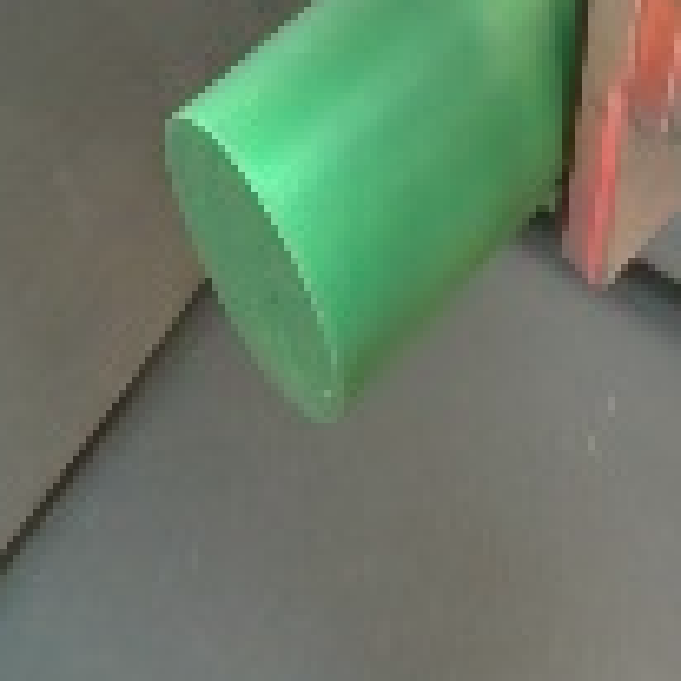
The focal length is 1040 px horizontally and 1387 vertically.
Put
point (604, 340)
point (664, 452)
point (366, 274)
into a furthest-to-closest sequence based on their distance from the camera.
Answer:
point (604, 340) → point (664, 452) → point (366, 274)

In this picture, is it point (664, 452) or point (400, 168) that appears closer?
point (400, 168)

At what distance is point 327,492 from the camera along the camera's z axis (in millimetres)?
319

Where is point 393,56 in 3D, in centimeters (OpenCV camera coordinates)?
(0.7, -2.6, 12.8)

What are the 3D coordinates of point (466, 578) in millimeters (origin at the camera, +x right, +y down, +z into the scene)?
(37, 53, 304)

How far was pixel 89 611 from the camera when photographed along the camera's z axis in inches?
11.97

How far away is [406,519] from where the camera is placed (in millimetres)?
314

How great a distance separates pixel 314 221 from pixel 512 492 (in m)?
0.209

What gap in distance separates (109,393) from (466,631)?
122 millimetres

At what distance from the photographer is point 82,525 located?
1.041ft

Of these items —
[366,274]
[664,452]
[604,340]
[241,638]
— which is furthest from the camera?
[604,340]

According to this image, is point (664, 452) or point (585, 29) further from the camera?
point (664, 452)

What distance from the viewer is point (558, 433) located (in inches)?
12.83

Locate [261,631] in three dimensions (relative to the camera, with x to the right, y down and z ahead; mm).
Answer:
(-22, 62, 299)

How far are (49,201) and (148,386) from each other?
0.177 ft

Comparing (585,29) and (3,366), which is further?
(3,366)

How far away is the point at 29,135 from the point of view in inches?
12.40

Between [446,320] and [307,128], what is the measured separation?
23.0cm

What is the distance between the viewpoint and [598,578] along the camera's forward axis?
0.990 ft

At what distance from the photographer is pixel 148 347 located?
0.336 meters

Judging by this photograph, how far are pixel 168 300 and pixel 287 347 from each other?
213 millimetres

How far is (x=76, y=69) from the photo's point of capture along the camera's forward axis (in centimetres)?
32.5

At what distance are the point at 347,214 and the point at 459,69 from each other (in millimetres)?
21
